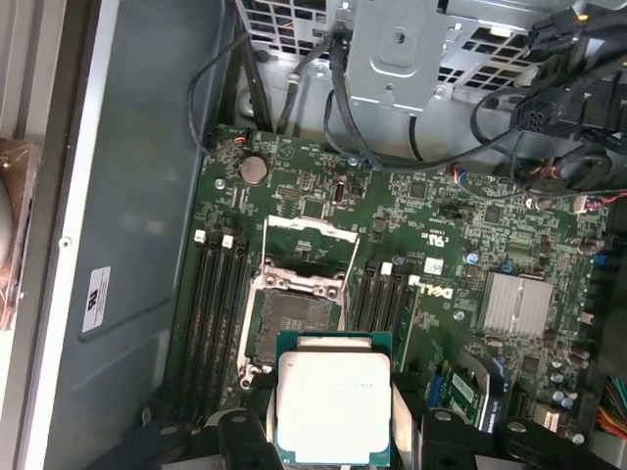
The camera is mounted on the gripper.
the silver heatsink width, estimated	4.6 centimetres
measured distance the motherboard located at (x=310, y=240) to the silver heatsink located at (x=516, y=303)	15.9 centimetres
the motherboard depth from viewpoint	29.4 centimetres
